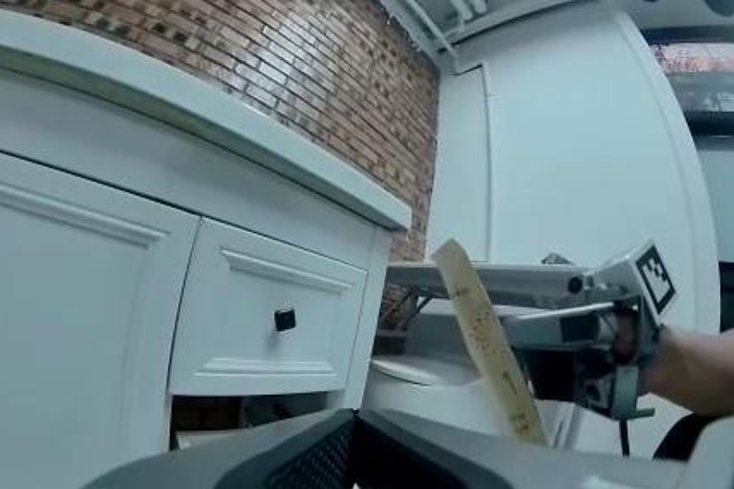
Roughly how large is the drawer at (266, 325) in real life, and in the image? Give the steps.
Actual span ≈ 22.0 cm
Edges: (252, 393), (285, 244)
Span in the image = √((285 − 252)² + (393 − 244)²) = 153 px
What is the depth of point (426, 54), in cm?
146.0
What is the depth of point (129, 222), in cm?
23.9
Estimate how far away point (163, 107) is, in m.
0.225
